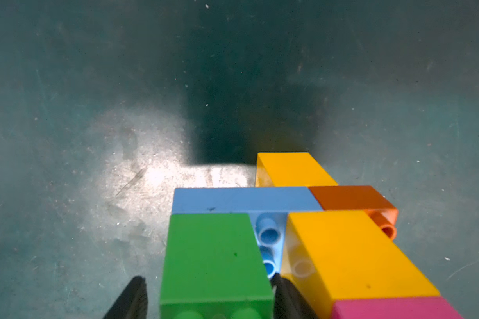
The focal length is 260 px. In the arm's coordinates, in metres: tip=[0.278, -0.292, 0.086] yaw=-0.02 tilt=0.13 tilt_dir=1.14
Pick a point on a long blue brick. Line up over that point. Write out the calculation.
Long blue brick: pixel (268, 204)
Going straight down, the gripper lands at: (210, 295)
Gap right in the image ≈ 0.027 m
Gap up in the image ≈ 0.022 m
Image right, in the arm's axes = (cos(yaw), sin(yaw)) = (cos(-0.02), sin(-0.02)) = (1.000, -0.020)
Image up, in the arm's axes = (-sin(yaw), cos(yaw)) = (0.020, 1.000)
Move = gap right × image right + gap up × image up = 0.027 × (1.000, -0.020) + 0.022 × (0.020, 1.000) = (0.027, 0.021) m
New position = tip + move = (0.278, -0.292) + (0.027, 0.021) = (0.305, -0.271) m
Length of the move = √(0.027² + 0.021²) = 0.034 m
Lined up before moving (within 0.02 m)? 0.034 ≥ 0.02, so no
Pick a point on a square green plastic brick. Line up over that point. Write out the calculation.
Square green plastic brick: pixel (217, 293)
Going straight down, the gripper lands at: (210, 295)
Gap right in the image ≈ 0.002 m
Gap up in the image ≈ 0.019 m
Image right, in the arm's axes = (cos(yaw), sin(yaw)) = (cos(-0.02), sin(-0.02)) = (1.000, -0.020)
Image up, in the arm's axes = (-sin(yaw), cos(yaw)) = (0.020, 1.000)
Move = gap right × image right + gap up × image up = 0.002 × (1.000, -0.020) + 0.019 × (0.020, 1.000) = (0.002, 0.019) m
New position = tip + move = (0.278, -0.292) + (0.002, 0.019) = (0.280, -0.273) m
Length of the move = √(0.002² + 0.019²) = 0.019 m
Lined up before moving (within 0.02 m)? 0.019 < 0.02, so yes
